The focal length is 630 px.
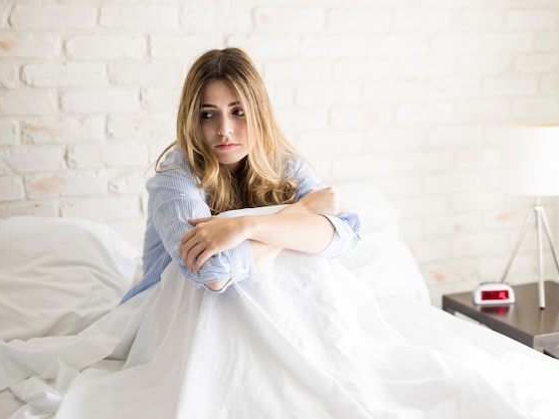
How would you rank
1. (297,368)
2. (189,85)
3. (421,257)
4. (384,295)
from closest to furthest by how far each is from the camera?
(297,368) < (189,85) < (384,295) < (421,257)

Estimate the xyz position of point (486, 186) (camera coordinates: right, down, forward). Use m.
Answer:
(0.89, -0.10, 2.74)

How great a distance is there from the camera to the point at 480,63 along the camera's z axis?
266 cm

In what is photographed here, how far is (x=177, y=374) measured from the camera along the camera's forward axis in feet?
4.64

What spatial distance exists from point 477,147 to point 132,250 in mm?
1510

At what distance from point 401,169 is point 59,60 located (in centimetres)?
136

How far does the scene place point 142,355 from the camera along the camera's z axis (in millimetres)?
1594

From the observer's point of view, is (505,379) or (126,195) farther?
(126,195)

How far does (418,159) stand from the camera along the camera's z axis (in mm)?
2613

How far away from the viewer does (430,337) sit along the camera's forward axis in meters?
1.61

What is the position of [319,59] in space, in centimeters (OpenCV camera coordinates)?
(15, -57, 241)

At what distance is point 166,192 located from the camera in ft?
5.20

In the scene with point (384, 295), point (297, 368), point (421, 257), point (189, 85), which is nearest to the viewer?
point (297, 368)

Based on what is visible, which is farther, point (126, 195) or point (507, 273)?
point (507, 273)

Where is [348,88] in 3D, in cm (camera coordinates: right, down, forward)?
(27, -47, 246)

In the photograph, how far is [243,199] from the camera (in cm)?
182

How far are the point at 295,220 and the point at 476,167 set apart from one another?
57.5 inches

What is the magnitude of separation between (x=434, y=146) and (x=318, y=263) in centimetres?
132

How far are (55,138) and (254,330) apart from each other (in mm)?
1152

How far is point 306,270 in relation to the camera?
1486 mm

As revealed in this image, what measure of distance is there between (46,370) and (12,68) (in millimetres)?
1028

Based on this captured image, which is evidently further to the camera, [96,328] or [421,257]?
[421,257]

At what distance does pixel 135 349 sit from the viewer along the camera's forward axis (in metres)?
1.60
